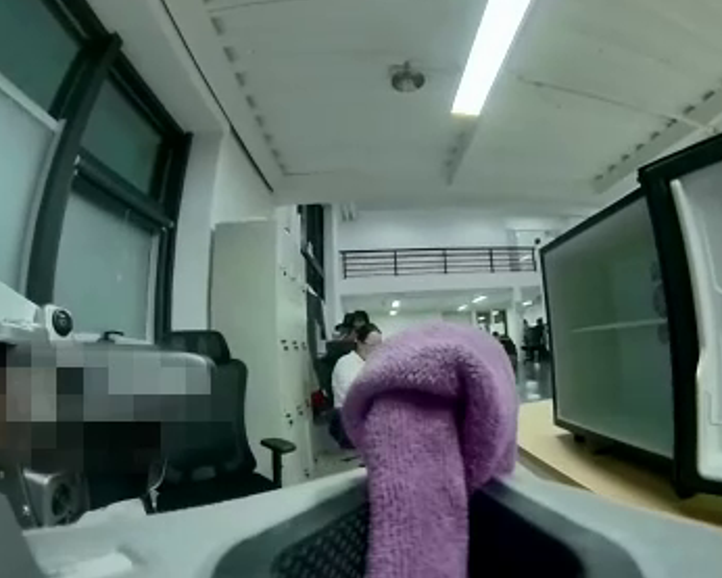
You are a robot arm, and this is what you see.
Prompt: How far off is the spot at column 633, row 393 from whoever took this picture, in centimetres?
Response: 41.5 centimetres.

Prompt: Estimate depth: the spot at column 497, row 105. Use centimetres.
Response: It's roughly 217.6 centimetres from the lens.

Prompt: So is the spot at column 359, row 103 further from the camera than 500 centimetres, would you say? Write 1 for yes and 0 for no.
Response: 0

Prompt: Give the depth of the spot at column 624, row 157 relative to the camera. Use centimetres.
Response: Approximately 252.9 centimetres.

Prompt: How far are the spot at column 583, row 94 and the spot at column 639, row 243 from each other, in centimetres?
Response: That's roughly 242.4 centimetres.

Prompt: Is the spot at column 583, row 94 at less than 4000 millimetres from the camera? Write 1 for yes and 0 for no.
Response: 1

